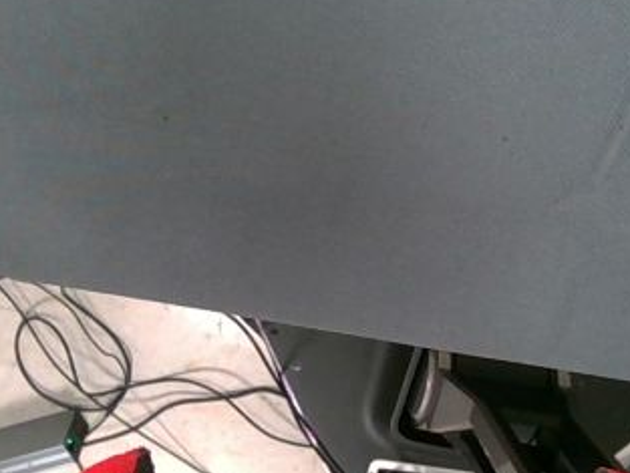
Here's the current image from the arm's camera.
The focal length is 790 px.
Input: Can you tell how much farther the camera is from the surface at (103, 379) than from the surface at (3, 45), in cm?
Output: 114.4
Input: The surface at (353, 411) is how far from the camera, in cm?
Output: 98.8
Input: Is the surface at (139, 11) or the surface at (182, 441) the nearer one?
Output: surface at (139, 11)
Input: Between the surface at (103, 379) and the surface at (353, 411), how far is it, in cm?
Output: 56.1
